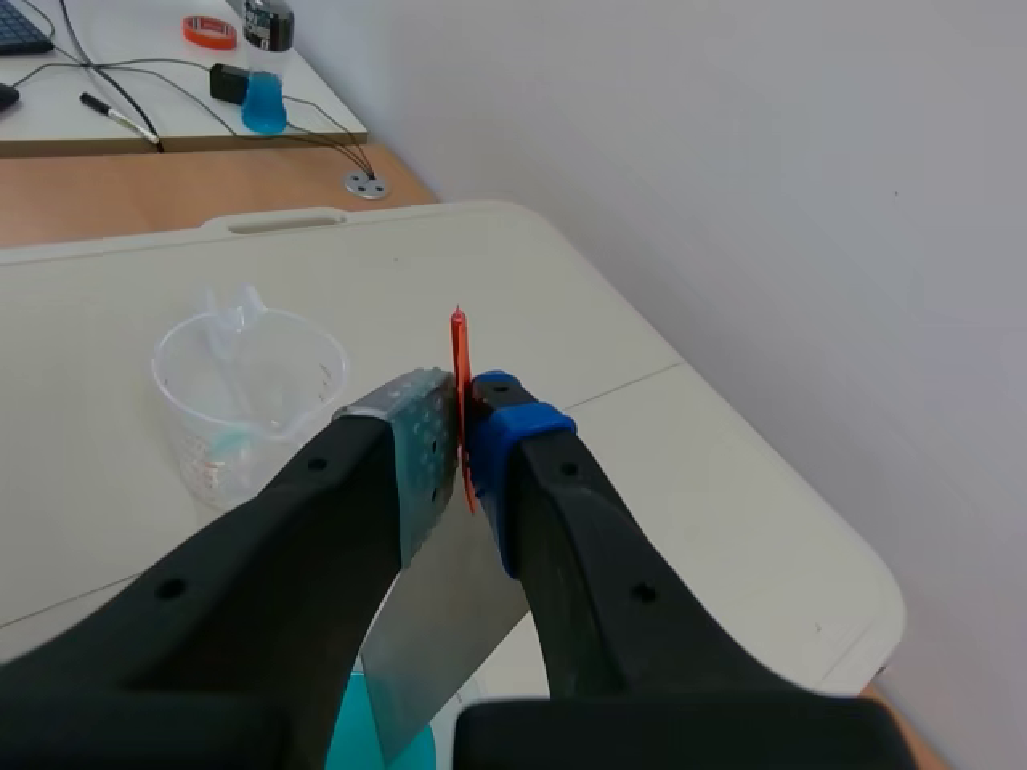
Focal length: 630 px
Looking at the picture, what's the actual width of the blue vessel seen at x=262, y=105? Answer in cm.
6.5 cm.

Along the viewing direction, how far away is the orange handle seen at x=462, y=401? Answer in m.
0.128 m.

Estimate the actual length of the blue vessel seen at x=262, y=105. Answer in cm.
9.3 cm.

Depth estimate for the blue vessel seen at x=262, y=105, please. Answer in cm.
99.1 cm.

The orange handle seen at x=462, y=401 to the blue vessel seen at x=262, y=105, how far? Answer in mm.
1051 mm.

